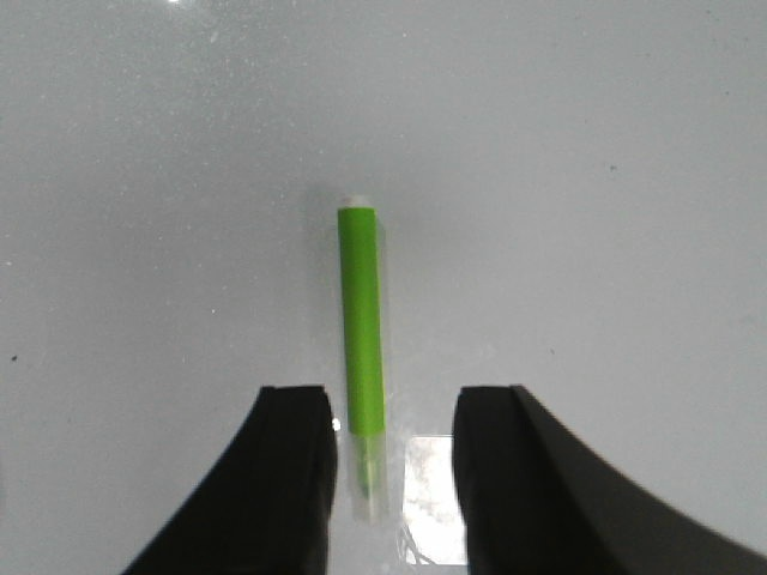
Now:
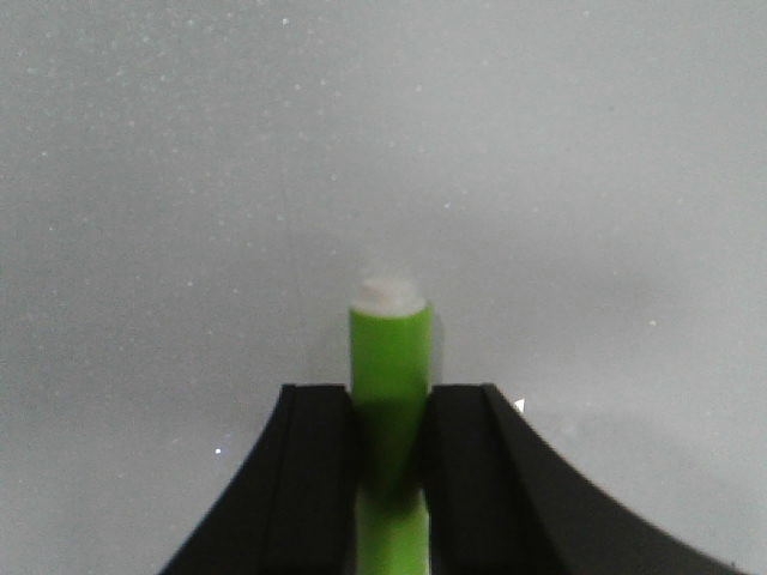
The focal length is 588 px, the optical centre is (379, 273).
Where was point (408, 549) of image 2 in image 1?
[375, 327]
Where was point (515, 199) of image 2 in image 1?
[423, 167]
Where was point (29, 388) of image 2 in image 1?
[191, 261]
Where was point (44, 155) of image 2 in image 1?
[207, 150]
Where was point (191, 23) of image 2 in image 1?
[275, 92]
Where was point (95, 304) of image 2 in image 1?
[225, 219]
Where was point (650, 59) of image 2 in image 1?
[480, 103]
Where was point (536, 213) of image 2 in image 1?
[433, 174]
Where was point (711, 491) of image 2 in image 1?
[534, 316]
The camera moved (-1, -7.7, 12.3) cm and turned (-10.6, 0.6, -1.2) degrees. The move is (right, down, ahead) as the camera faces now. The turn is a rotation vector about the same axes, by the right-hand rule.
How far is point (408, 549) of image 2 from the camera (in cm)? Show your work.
Same point in image 1: (375, 327)
Lens distortion: small
Without the rotation = (375, 327) rotated by (10.6, -0.6, 1.2) degrees = (369, 218)
Shift in y = 218 - 549 = -331 px
Pixels from centre = 218 - 273 = -55 px
Depth = (focal length * move down - pixels from centre * move ahead) / shift = (588 * (-7.7) - (-55) * 12.3) / (-331) = (-4527.6 - (-676.5)) / (-331) = -3851.1 / (-331) = 11.6 cm
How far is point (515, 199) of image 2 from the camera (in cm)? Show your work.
Same point in image 1: (423, 167)
Lens distortion: small
Without the rotation = (423, 167) rotated by (10.6, -0.6, 1.2) degrees = (422, 51)
Shift in y = 51 - 199 = -148 px
Pixels from centre = 51 - 273 = -222 px
Depth = (focal length * move down - pixels from centre * move ahead) / shift = (588 * (-7.7) - (-222) * 12.3) / (-148) = (-4527.6 - (-2730.6)) / (-148) = -1797 / (-148) = 12.1 cm
